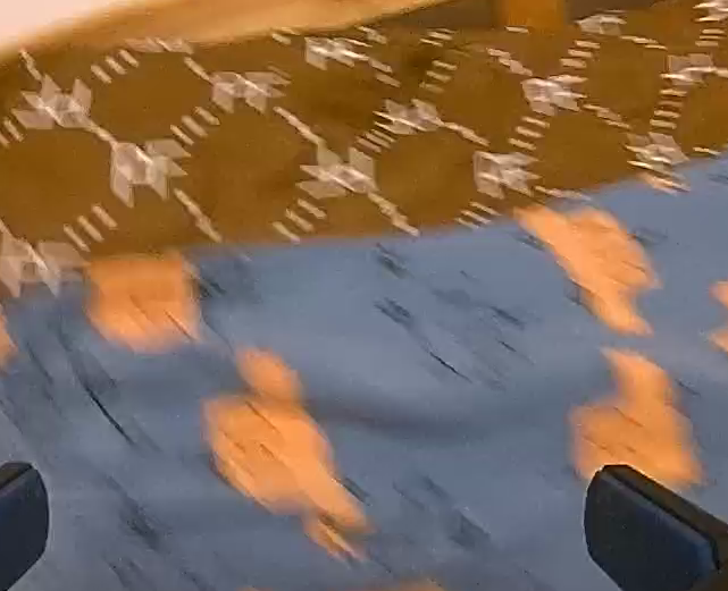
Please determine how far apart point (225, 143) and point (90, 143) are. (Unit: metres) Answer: Somewhere around 0.066 m.
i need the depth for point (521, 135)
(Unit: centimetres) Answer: About 41.9 cm.
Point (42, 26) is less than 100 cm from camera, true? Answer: Yes
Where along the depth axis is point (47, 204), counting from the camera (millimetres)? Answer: Depth: 358 mm.
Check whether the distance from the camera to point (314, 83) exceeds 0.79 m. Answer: No
